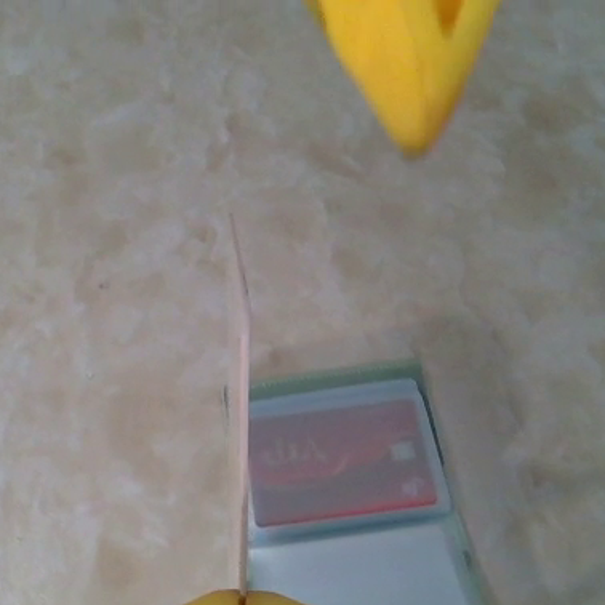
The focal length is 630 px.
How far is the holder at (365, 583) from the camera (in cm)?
29.3
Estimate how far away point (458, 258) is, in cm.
36.3
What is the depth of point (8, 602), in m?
0.297
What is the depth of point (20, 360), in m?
0.353
